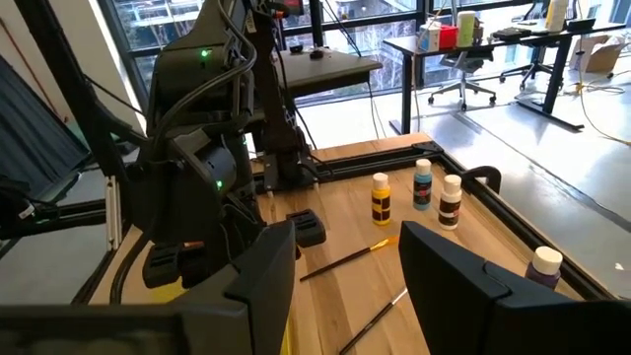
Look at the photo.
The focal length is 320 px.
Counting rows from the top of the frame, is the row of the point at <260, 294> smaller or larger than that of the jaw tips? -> larger
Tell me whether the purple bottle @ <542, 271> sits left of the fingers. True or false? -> false
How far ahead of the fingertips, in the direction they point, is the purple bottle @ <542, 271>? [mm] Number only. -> 219
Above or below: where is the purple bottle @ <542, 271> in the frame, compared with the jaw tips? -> below
